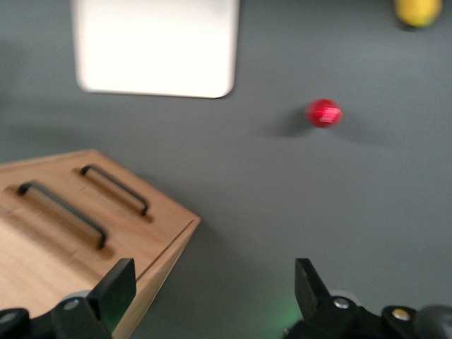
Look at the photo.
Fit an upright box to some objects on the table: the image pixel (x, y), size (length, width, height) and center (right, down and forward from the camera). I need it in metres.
red ball: [321, 113], [0.044, 0.041, 0.171], [0.176, -0.108, 0.506] m

